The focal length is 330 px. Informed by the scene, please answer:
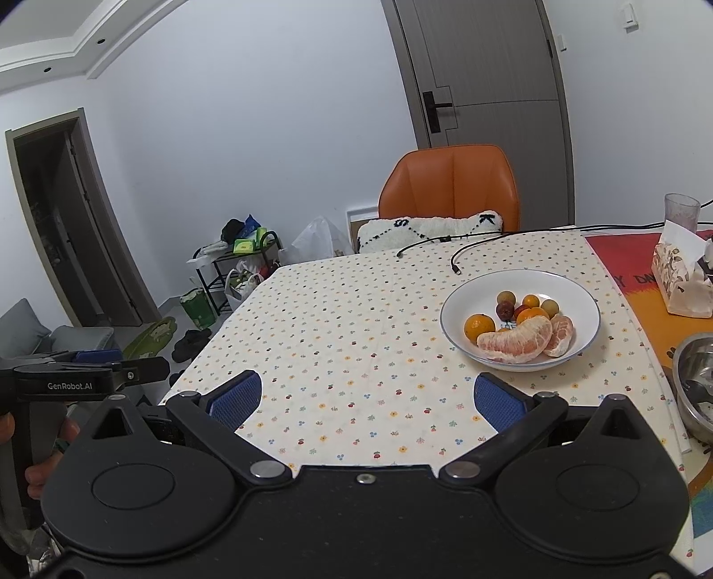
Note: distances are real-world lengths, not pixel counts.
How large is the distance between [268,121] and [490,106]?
1271 mm

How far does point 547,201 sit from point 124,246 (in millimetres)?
3121

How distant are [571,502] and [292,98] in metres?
2.043

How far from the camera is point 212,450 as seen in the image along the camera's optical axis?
0.061m

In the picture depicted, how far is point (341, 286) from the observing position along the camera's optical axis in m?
0.634

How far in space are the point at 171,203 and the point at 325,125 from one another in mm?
1342

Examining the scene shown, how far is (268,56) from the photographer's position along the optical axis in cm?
152.4

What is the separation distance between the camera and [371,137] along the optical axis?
5.617 feet

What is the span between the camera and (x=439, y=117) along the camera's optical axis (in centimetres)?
157.2

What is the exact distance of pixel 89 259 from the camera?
7.649 feet

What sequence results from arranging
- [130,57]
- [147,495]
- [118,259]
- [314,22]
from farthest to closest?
[118,259] → [130,57] → [314,22] → [147,495]

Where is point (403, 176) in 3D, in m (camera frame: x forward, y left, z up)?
(1.056, -0.122, 0.392)

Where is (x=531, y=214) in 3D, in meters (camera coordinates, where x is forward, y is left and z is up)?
(1.727, -0.960, 0.465)

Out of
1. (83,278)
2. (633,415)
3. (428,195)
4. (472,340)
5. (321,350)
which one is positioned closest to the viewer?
(633,415)

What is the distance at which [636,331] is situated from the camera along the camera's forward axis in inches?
12.65

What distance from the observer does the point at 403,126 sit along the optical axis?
1645mm

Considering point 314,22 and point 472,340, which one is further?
point 314,22

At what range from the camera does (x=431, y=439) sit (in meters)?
0.300

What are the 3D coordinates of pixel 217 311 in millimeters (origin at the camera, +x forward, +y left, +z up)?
(2310, 1110, -123)

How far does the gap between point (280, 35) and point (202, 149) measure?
0.914m

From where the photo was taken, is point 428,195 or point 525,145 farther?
point 525,145

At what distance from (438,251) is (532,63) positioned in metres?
1.483

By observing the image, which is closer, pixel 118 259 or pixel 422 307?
pixel 422 307
